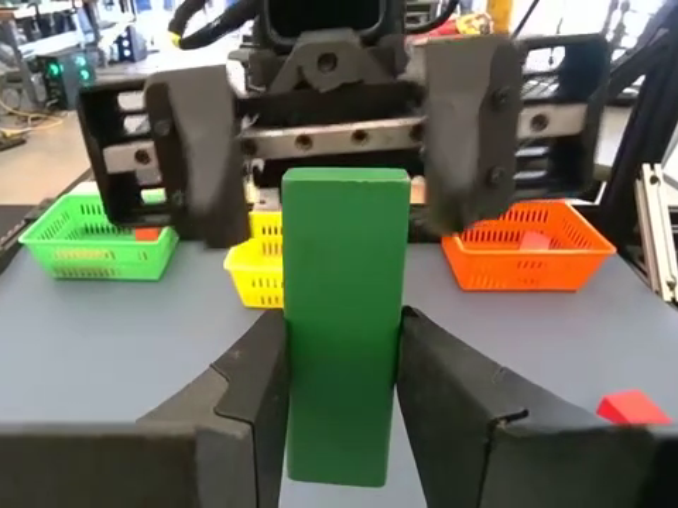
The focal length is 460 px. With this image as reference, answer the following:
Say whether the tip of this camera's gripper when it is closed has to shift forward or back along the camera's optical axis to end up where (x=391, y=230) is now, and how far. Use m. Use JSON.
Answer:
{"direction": "back", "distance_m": 0.019}

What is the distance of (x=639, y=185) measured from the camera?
536mm

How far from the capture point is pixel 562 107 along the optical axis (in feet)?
0.539

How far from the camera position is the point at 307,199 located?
0.089 m

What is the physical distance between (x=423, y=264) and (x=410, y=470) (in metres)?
0.261

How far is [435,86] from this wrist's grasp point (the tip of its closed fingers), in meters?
0.084

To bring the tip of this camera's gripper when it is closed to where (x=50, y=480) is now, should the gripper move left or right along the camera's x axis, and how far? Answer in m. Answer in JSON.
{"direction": "left", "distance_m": 0.022}

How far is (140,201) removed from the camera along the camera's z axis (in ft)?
0.596

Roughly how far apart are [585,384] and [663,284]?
191 mm

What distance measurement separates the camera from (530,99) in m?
0.167

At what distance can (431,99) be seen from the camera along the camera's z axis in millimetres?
144

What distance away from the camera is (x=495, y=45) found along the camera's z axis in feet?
0.467

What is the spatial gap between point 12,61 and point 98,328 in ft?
15.889

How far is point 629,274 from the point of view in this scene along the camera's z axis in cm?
53.0

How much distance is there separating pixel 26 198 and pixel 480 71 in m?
3.163

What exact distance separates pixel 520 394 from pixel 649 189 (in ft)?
1.844

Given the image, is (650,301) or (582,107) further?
(650,301)

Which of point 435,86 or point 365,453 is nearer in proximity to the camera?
point 365,453

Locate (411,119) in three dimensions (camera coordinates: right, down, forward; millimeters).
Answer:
(26, -48, 168)

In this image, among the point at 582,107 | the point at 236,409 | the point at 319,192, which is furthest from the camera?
the point at 582,107

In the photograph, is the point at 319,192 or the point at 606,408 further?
the point at 606,408

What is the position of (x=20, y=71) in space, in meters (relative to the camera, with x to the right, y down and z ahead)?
(-2.936, -1.689, 3.943)

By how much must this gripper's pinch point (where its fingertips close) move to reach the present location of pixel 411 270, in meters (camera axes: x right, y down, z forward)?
(0.080, -0.002, 0.414)

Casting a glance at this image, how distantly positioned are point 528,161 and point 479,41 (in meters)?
0.057

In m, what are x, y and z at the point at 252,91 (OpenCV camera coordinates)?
(-0.033, -0.061, 0.168)

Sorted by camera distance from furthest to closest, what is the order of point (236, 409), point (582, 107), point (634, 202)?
point (634, 202)
point (582, 107)
point (236, 409)

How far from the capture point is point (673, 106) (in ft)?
1.628
